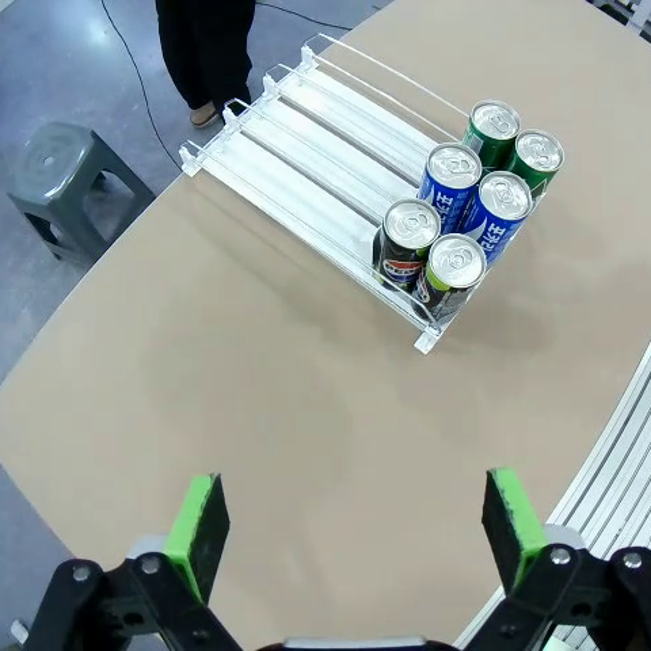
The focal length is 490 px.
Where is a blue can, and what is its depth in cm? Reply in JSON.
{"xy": [452, 175], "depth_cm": 42.1}
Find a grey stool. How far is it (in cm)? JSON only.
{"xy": [63, 159], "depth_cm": 111.1}
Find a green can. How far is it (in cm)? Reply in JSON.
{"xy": [494, 122], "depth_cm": 44.1}
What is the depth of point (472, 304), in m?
0.539
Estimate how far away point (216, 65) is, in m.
1.179
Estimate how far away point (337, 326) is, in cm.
52.8
